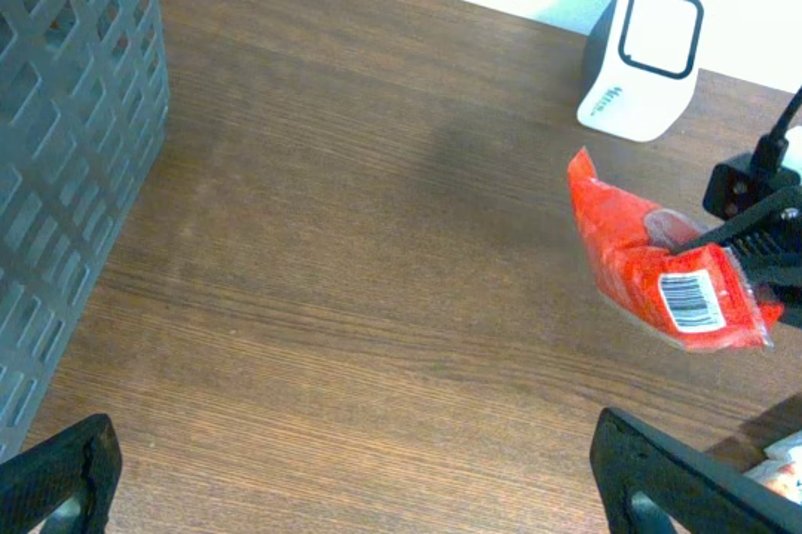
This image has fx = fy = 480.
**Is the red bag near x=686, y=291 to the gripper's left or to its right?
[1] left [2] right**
[2]

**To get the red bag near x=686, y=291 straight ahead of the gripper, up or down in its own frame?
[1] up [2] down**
[2]

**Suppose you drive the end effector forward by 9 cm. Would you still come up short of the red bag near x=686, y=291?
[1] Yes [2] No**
[1]

